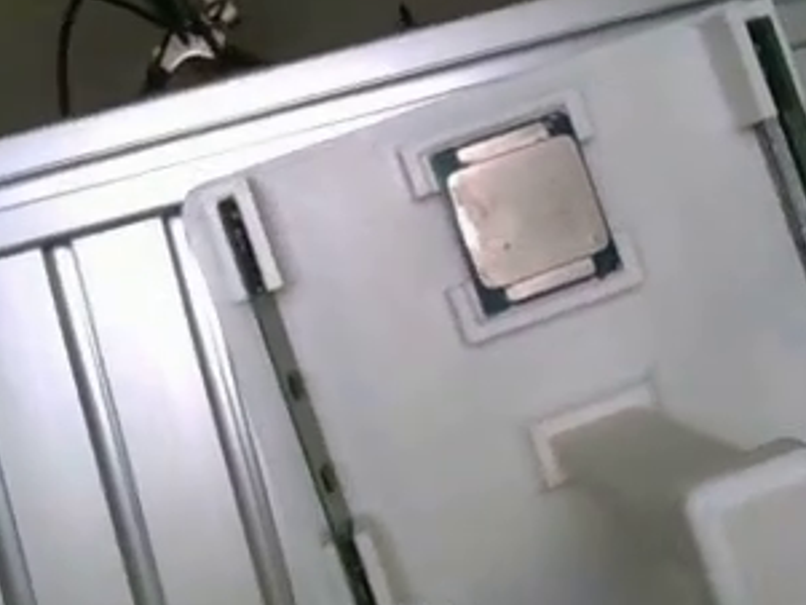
9 centimeters of clearance, enough for the processor chip near (520, 188)? True or false?
True.
